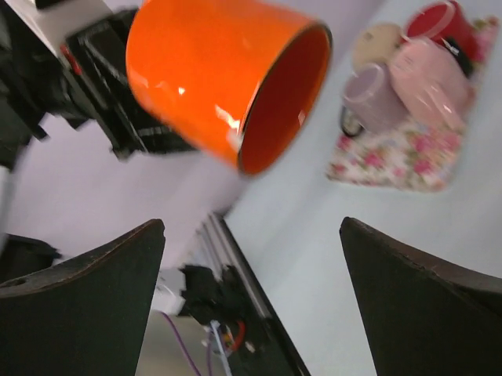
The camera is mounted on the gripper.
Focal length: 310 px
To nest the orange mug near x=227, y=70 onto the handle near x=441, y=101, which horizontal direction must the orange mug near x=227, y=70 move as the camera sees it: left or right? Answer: Right.
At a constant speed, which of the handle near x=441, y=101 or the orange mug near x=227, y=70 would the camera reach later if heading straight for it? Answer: The handle.
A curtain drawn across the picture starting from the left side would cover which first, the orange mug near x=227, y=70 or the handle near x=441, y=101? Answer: The orange mug.
